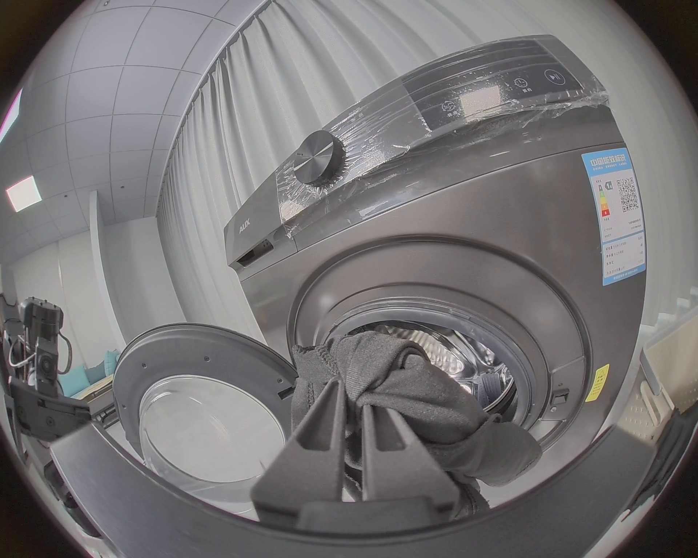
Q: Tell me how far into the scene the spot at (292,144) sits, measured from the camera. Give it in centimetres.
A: Approximately 81.6cm.
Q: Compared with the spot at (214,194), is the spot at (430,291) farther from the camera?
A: No.
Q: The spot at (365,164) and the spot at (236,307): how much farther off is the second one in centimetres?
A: Approximately 135.3cm.
